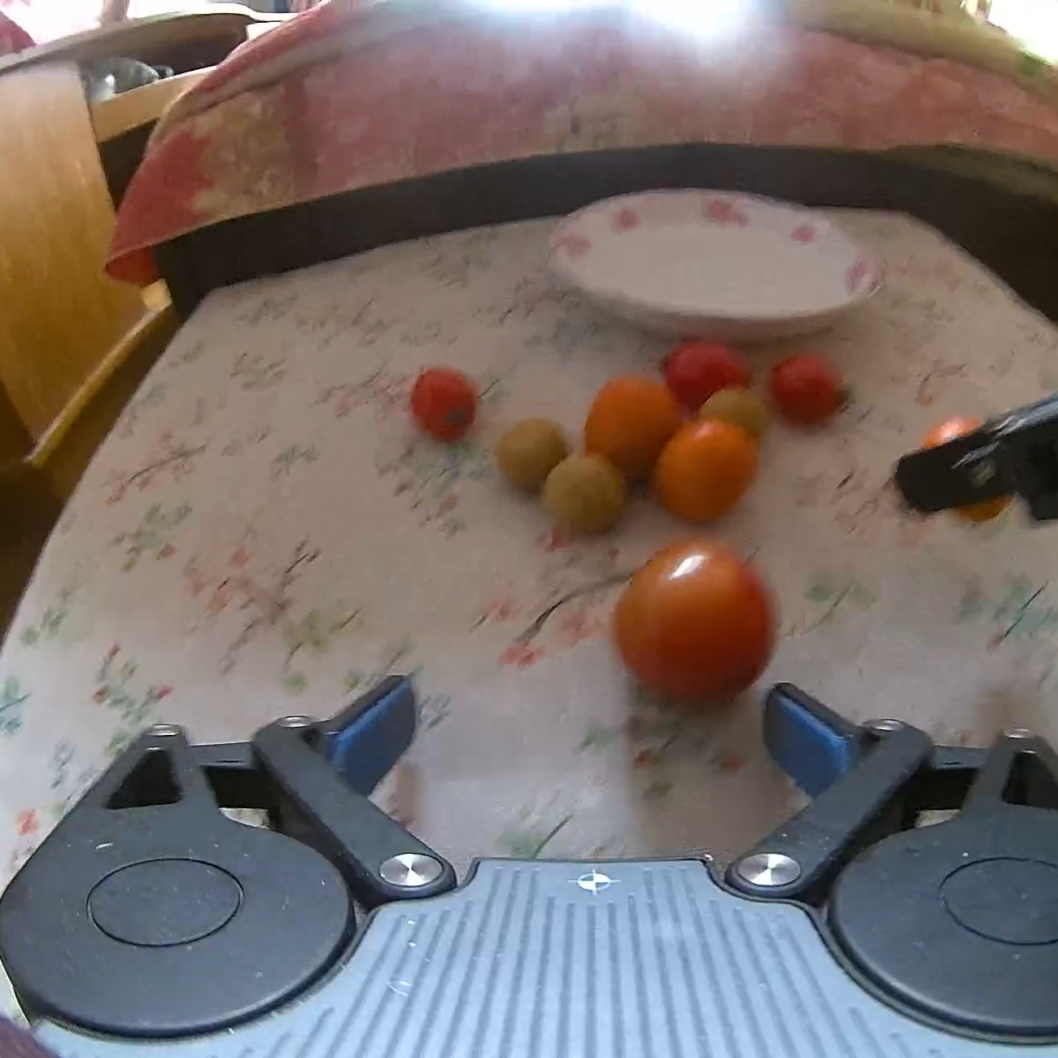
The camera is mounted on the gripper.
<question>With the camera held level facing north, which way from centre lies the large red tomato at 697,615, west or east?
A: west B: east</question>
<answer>B: east</answer>
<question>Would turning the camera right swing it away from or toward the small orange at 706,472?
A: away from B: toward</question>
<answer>B: toward</answer>
